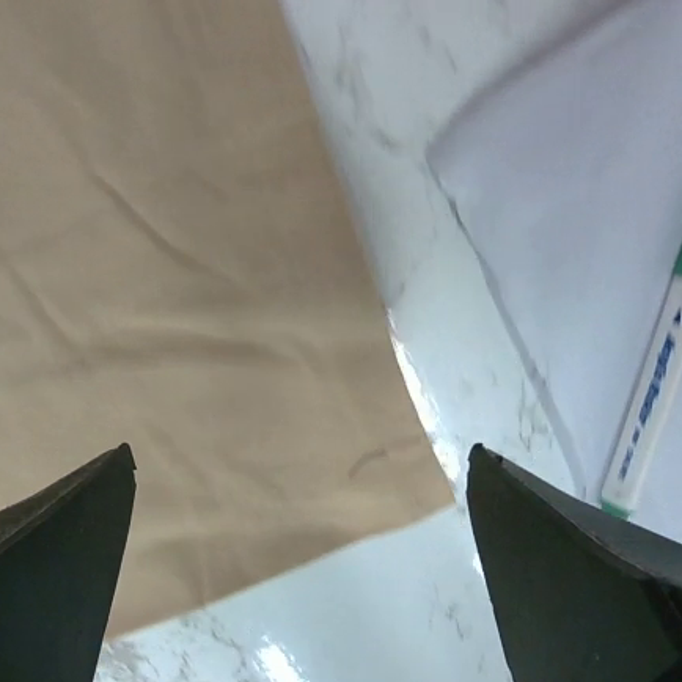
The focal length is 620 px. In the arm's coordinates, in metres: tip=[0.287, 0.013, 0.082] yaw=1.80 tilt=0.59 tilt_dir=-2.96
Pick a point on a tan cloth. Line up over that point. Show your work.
Tan cloth: pixel (80, 236)
Going straight down, the gripper lands at: (294, 381)
Offset right in the picture ≈ -0.068 m
Offset up in the picture ≈ 0.051 m
Picture right, in the arm's axes = (cos(yaw), sin(yaw)) = (cos(1.80), sin(1.80)) = (-0.227, 0.974)
Picture up, in the arm's axes = (-sin(yaw), cos(yaw)) = (-0.974, -0.227)
Move = offset right × picture right + offset up × picture up = -0.068 × (-0.227, 0.974) + 0.051 × (-0.974, -0.227) = (-0.034, -0.078) m
Goal = tip + move = (0.287, 0.013) + (-0.034, -0.078) = (0.253, -0.065) m
Distance to move = √((-0.034)² + (-0.078)²) = 0.085 m
Lined up already (within 0.02 m)? 0.085 ≥ 0.02, so no
